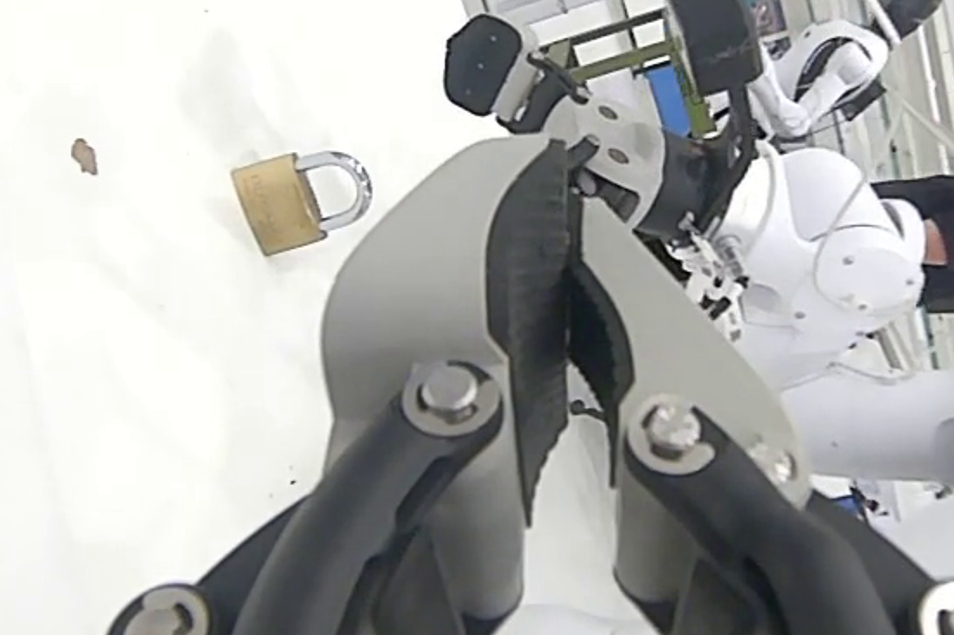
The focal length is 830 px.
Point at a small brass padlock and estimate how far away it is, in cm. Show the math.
Location: (279, 205)
Opposite edges: (292, 154), (320, 237)
Span in the image = sqrt((320 - 292)^2 + (237 - 154)^2) = 88 px
Real span ≈ 4.2 cm
Distance from the camera = focal length * real span / span in the image = 830 * 4.2 / 88 = 39.6 cm
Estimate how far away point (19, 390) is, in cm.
25.7
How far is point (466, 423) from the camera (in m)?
0.09
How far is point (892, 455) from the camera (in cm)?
65.9
